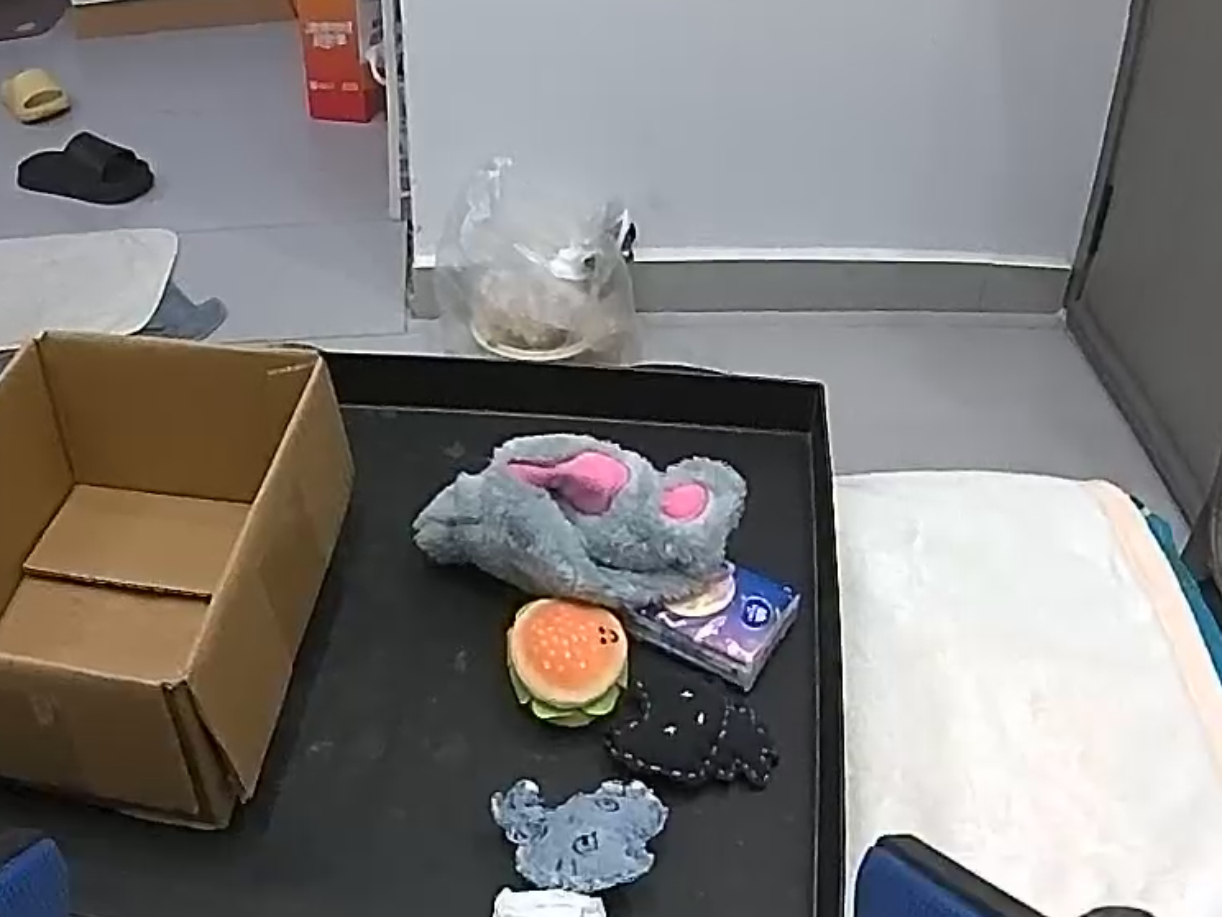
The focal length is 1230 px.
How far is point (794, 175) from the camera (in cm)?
142.5
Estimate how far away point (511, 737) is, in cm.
50.0
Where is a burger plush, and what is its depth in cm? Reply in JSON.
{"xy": [565, 653], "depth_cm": 49.5}
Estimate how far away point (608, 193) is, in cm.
144.5
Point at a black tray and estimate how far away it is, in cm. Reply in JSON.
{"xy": [355, 883], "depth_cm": 45.4}
